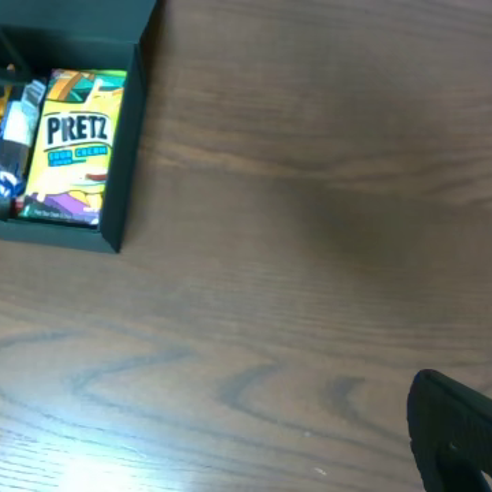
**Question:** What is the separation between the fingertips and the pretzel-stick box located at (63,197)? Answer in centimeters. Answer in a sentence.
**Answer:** The pretzel-stick box sits 31.8 cm from the gripper's fingertips.

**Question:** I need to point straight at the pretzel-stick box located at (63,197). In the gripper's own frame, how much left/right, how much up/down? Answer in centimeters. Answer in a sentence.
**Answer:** The sideways and vertical offset from the gripper's axis to the pretzel-stick box located at (63,197) is 10.8 cm left and 5.2 cm down.

